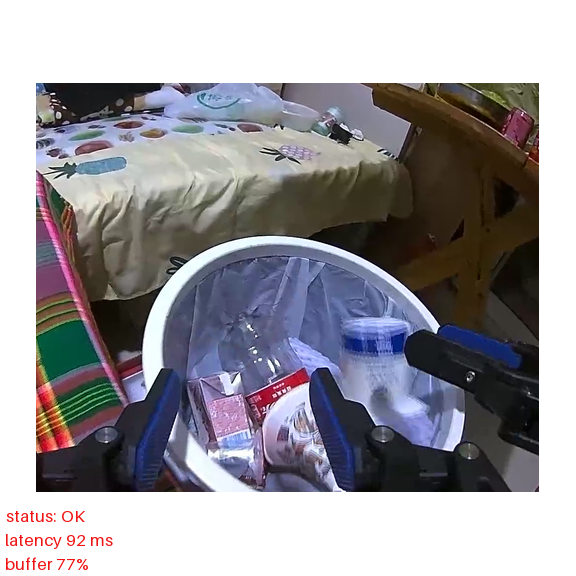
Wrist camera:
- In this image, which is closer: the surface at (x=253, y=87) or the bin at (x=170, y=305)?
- The bin at (x=170, y=305)
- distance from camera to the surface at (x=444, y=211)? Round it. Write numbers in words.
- Ninety-three centimetres
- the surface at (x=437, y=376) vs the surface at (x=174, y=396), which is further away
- The surface at (x=437, y=376)
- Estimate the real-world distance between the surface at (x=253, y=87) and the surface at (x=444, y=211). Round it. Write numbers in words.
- Seventy-six centimetres
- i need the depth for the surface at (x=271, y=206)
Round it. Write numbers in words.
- Sixty-three centimetres
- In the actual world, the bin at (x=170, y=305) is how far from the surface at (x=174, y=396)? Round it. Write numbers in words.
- Ten centimetres
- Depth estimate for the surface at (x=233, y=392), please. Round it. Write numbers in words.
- Twenty-four centimetres
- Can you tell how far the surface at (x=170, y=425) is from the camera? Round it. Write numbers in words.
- Nine centimetres
